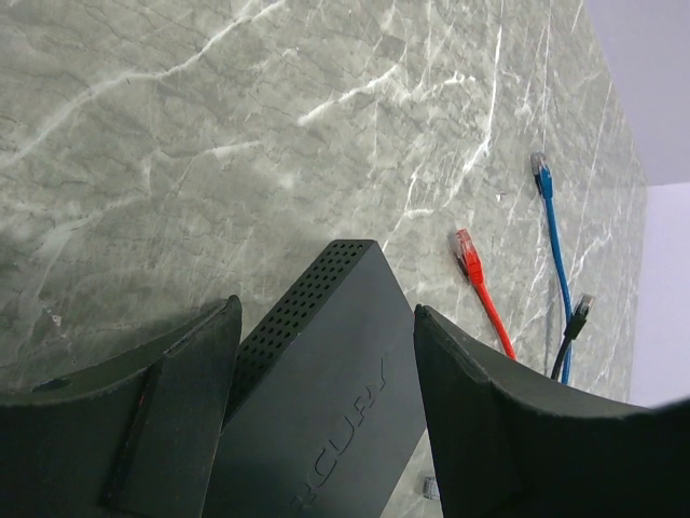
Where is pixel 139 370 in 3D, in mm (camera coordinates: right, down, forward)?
(-40, 22, 83)

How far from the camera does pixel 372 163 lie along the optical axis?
0.215 metres

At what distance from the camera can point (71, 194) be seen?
12.0 centimetres

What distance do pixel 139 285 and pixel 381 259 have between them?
0.312ft

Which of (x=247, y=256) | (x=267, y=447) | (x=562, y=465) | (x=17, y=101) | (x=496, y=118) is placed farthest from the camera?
(x=496, y=118)

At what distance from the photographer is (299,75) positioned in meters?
0.179

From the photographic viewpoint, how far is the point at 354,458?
17.1 centimetres

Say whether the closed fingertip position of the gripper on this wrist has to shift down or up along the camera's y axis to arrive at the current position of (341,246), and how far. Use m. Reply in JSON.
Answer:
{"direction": "up", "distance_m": 0.024}

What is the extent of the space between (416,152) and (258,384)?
16.2 centimetres

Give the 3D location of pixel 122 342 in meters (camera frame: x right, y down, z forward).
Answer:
(-0.069, 0.025, 0.131)

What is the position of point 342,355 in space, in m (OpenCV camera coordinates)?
(0.000, 0.037, 0.166)

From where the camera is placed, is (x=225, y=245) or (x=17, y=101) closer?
(x=17, y=101)

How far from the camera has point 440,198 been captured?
10.31 inches

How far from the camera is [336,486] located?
0.538 feet

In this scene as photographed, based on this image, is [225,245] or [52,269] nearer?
[52,269]

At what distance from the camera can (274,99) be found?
0.170m

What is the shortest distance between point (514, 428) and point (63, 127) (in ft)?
0.442

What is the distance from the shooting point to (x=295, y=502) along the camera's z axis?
0.490ft

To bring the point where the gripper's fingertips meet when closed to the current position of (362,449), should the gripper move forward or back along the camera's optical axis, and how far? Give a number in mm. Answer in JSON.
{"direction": "forward", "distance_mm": 25}

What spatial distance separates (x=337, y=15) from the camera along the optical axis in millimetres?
194

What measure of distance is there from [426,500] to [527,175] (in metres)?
0.268

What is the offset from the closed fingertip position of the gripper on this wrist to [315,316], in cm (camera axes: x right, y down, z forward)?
(-0.4, 0.3, 0.7)

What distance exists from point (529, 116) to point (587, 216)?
0.199 m

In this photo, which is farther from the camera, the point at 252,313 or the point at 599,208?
the point at 599,208

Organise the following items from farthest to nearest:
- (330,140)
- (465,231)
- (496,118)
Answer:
(496,118)
(465,231)
(330,140)

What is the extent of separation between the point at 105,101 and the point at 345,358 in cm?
12.0

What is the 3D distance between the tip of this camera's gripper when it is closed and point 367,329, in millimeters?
33
